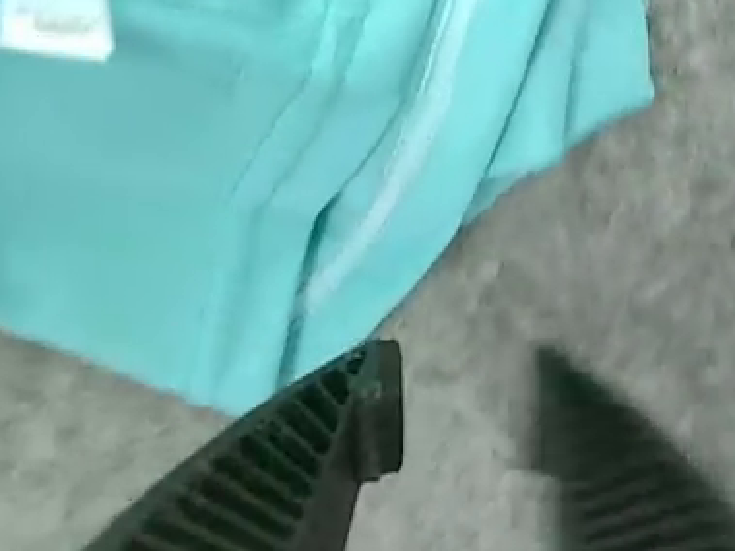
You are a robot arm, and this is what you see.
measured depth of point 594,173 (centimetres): 20.7
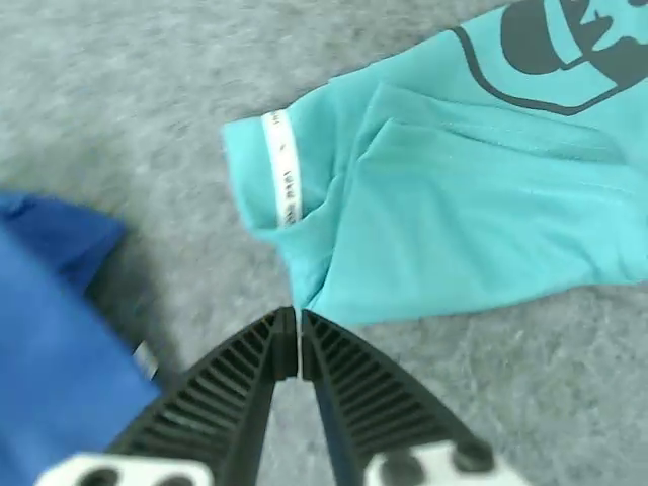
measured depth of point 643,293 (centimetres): 21.0
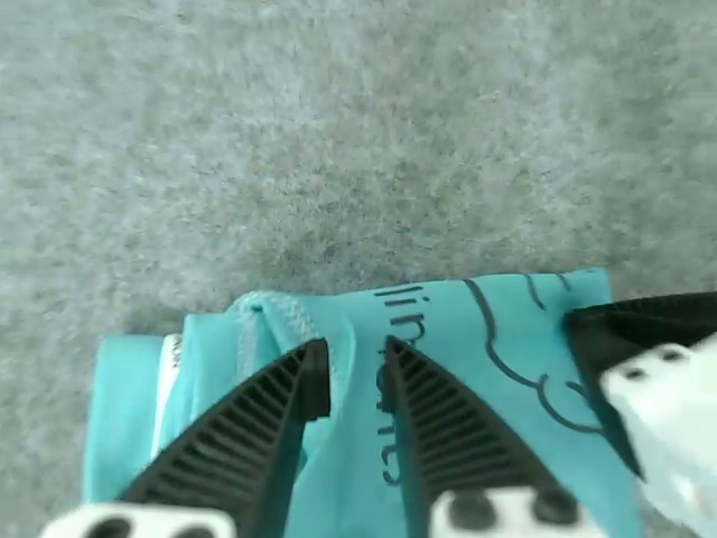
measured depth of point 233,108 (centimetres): 18.8
